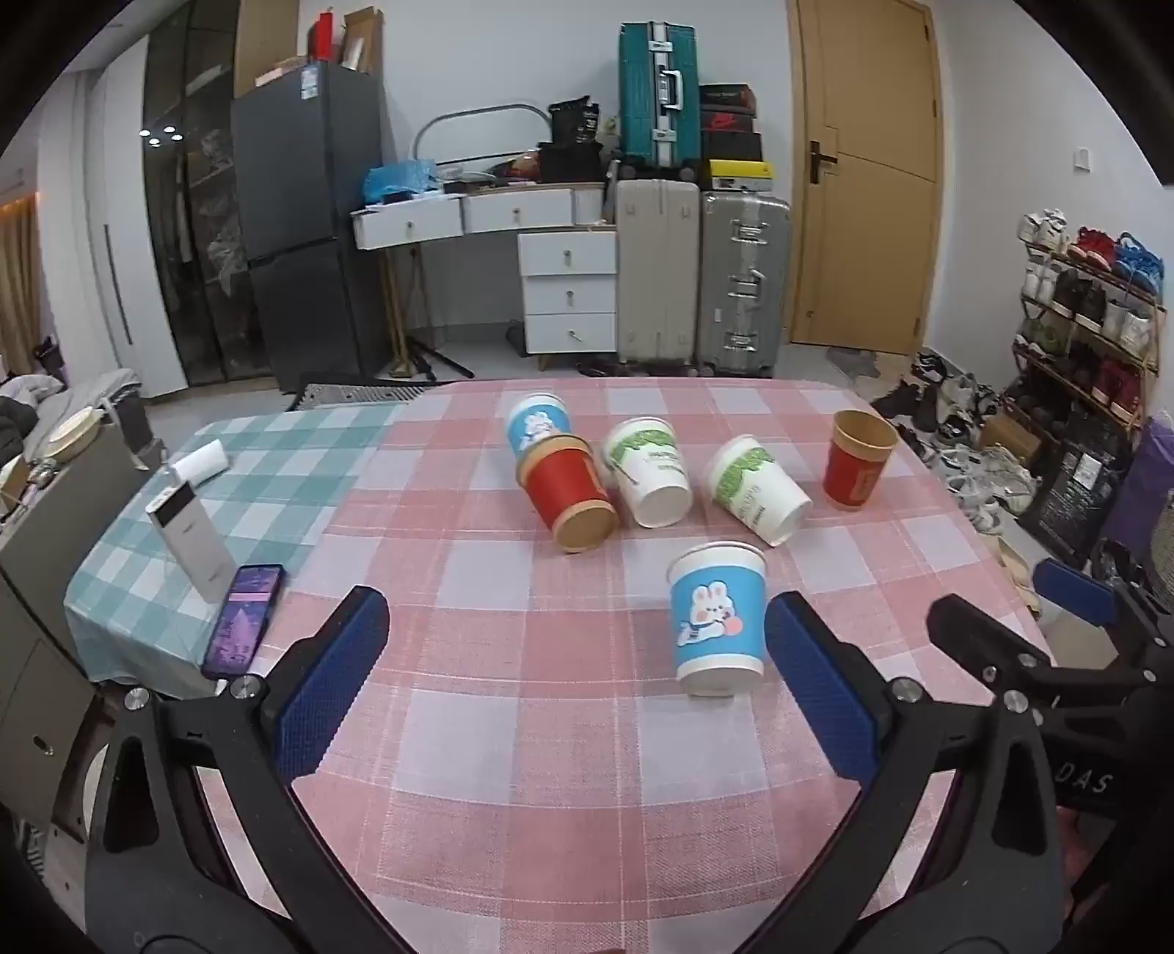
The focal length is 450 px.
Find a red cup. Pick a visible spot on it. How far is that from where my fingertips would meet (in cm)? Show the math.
Where the fingertips would meet: pixel (575, 584), depth ≈ 13.1 cm
Red cup: pixel (556, 468), depth ≈ 37.9 cm
Forward = object depth − fingertip depth = 37.9 − 13.1 = 24.8 cm
Right of the fingertips ≈ -1.6 cm
Down from the fingertips ≈ -3.3 cm
Total distance = √(forward² + right² + down²) = √(24.8² + (-1.6)² + (-3.3)²) = 25.1 cm
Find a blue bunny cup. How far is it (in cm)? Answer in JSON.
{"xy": [715, 581], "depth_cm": 26.5}
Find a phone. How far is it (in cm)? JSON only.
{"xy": [246, 610], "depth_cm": 40.0}
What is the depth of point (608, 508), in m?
0.360
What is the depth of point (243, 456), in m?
0.706
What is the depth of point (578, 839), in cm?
18.8
